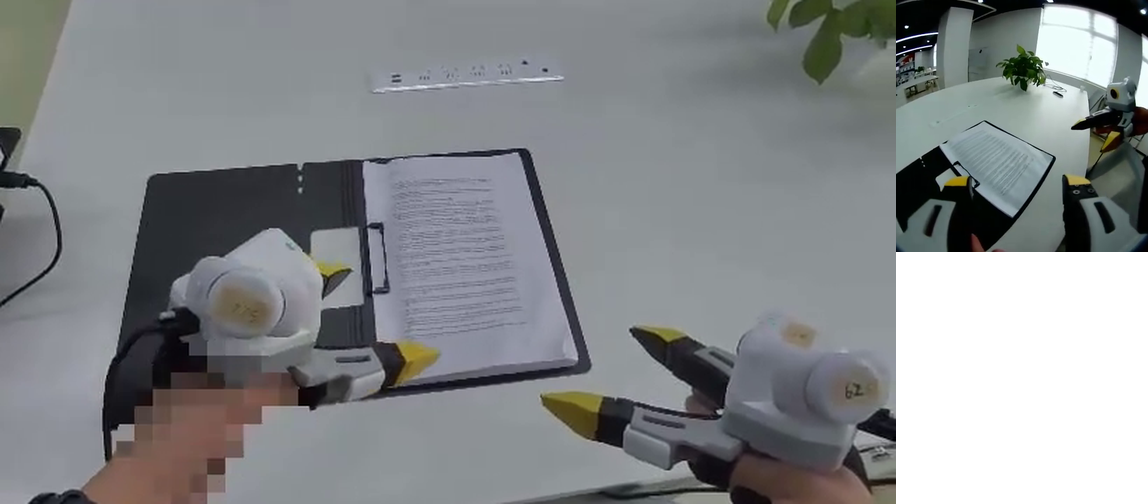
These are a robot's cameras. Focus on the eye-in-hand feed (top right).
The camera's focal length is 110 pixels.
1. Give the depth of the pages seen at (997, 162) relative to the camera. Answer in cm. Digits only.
27.9
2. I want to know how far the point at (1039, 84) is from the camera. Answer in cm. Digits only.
91.3
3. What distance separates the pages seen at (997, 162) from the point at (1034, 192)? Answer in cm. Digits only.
12.4
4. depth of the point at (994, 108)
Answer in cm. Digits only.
56.4
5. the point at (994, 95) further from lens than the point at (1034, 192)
Yep.
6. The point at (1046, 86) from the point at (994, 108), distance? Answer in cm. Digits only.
87.4
